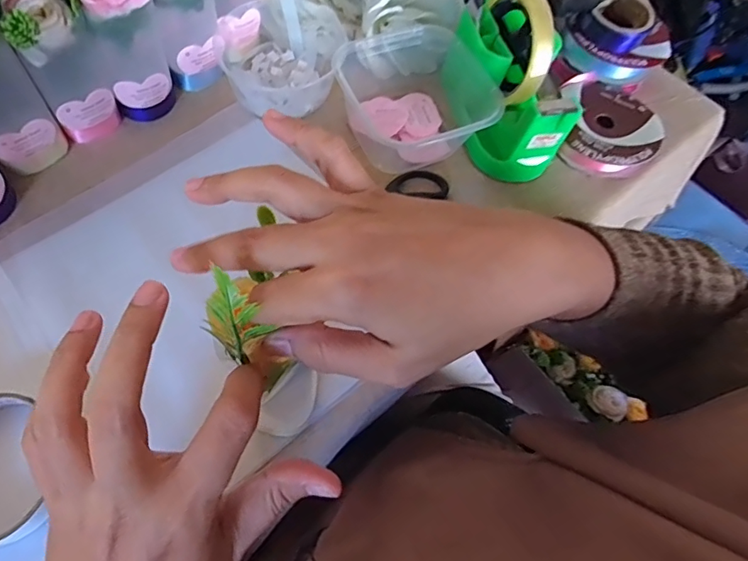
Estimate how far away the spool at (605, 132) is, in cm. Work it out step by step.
Endpoints: (562, 144), (662, 143)
Actual size ≈ 9.0 cm
Size in the image = √((662 - 562)² + (144 - 143)²) = 100 px
Focal length ≈ 490 px
Distance = focal length · actual size / size in the image = 490 · 9.0 / 100 = 44.1 cm
